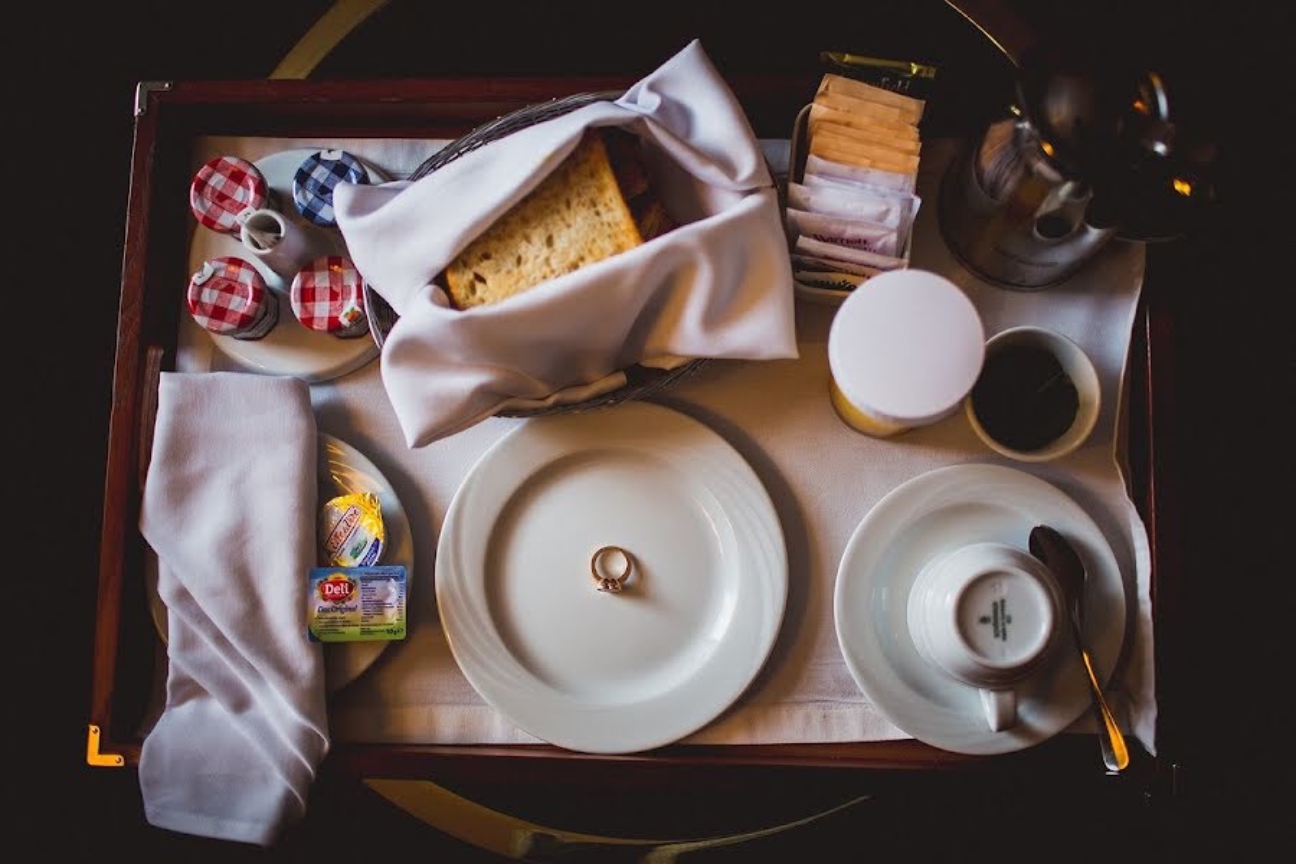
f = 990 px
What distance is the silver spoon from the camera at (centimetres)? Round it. The camera sees the silver spoon at a depth of 54 centimetres.
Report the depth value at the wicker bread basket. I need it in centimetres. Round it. Measured from the camera, the wicker bread basket is 55 centimetres away.
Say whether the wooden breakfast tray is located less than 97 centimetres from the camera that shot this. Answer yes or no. Yes
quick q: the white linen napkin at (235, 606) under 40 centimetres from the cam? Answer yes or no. No
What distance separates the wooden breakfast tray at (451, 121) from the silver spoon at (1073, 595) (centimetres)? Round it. From the wooden breakfast tray at (451, 121) to the silver spoon at (1073, 595) it is 46 centimetres.
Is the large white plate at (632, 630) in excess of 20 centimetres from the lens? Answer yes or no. Yes
